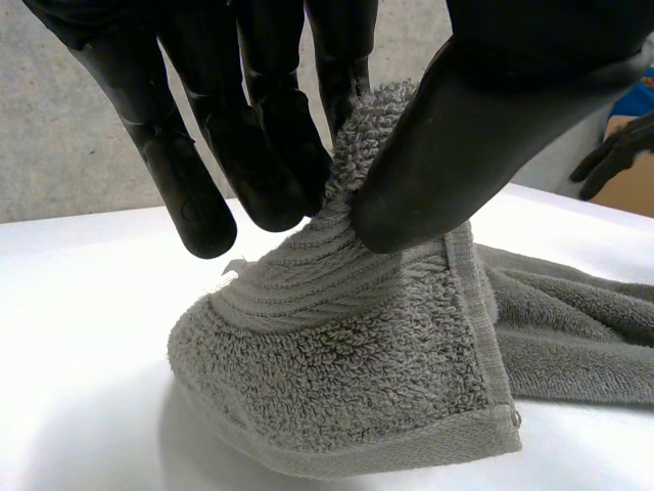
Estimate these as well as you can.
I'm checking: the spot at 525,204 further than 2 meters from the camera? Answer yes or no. No.
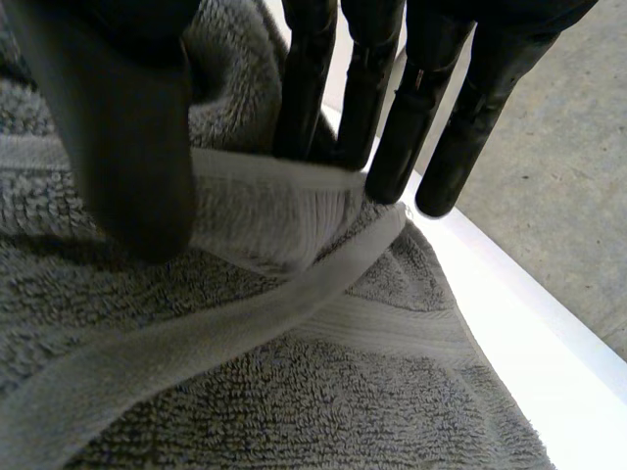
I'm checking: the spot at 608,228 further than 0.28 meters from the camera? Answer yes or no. Yes.
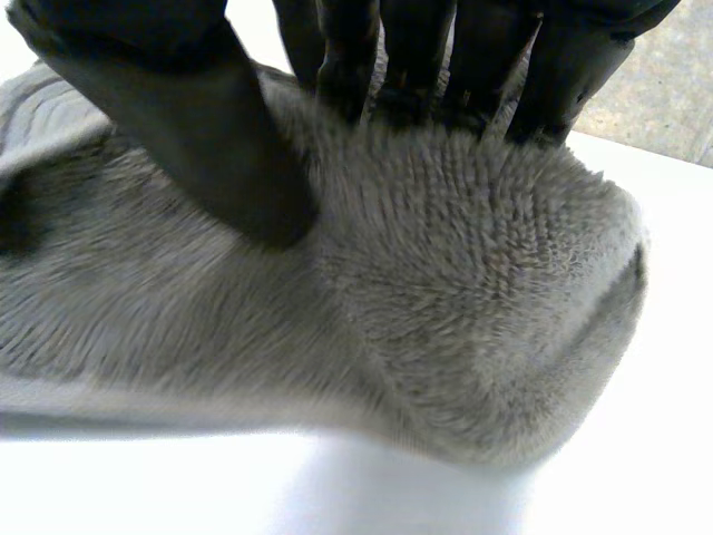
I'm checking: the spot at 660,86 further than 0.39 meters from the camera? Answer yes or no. Yes.
